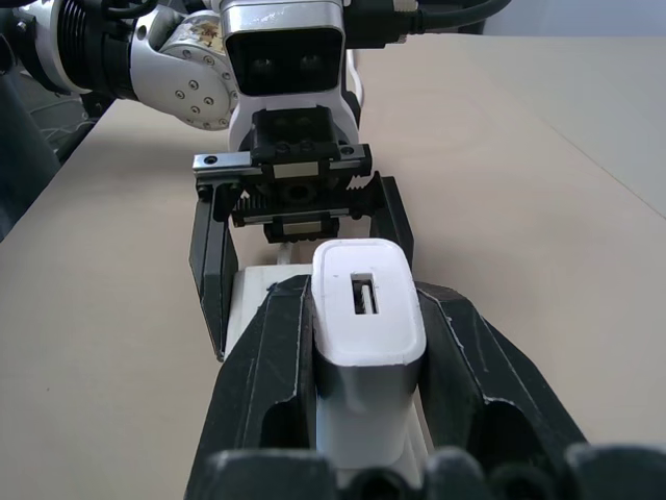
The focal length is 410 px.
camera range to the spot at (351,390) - 8 centimetres
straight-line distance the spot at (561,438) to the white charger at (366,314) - 4 centimetres
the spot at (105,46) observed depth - 23 centimetres
